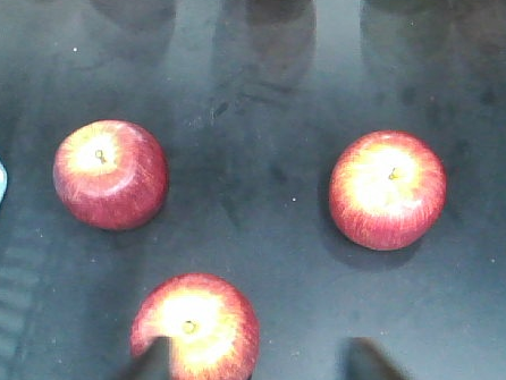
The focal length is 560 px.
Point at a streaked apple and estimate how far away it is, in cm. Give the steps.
Position in the image: (387, 195)
Edges: (343, 233), (429, 147)
Apparent size = √((429 − 343)² + (233 − 147)²) = 122 px
True size ≈ 8.1 cm
Distance = focal length × true size ÷ apparent size = 560 × 8.1 ÷ 122 = 37.2 cm
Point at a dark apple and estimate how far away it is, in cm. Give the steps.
Position in the image: (109, 167)
Edges: (53, 175), (167, 175)
Apparent size = 167 − 53 = 114 px
True size ≈ 7.6 cm
Distance = focal length × true size ÷ apparent size = 560 × 7.6 ÷ 114 = 37.3 cm
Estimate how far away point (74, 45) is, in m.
0.527
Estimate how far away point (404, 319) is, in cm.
39.2
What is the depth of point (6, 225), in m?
0.436
